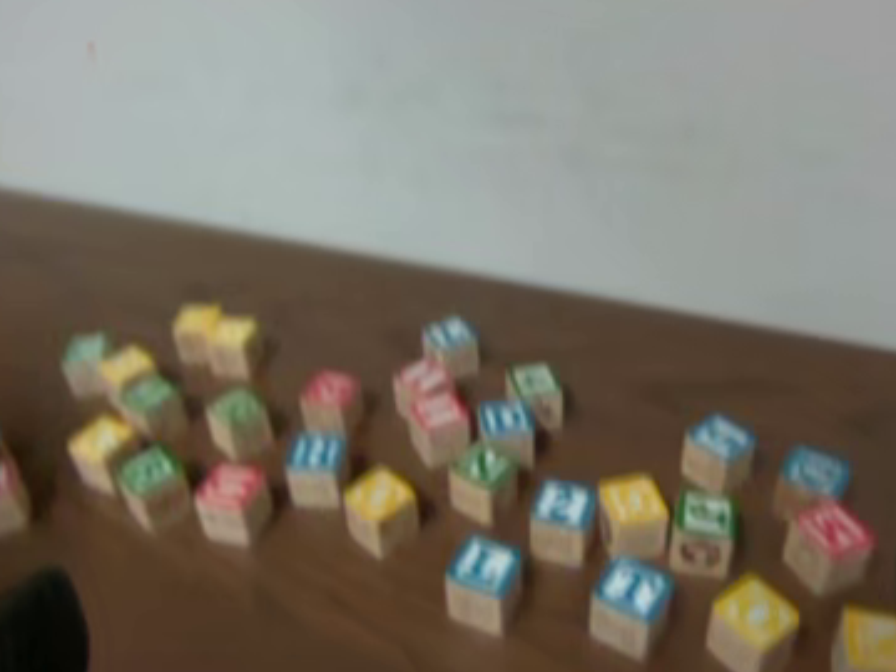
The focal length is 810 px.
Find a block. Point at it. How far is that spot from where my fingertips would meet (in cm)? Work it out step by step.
Where the fingertips would meet: pixel (470, 623), depth ≈ 9.5 cm
Block: pixel (633, 593), depth ≈ 38.5 cm
Ahead = object depth - fingertip depth = 38.5 - 9.5 = 29.0 cm
Right of the fingertips ≈ 7.7 cm
Down from the fingertips ≈ 9.2 cm
Distance = √(ahead² + right² + down²) = √(29.0² + 7.7² + 9.2²) = 31.4 cm
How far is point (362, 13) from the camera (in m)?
0.613
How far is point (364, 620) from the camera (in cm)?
41.7
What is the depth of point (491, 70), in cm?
59.5
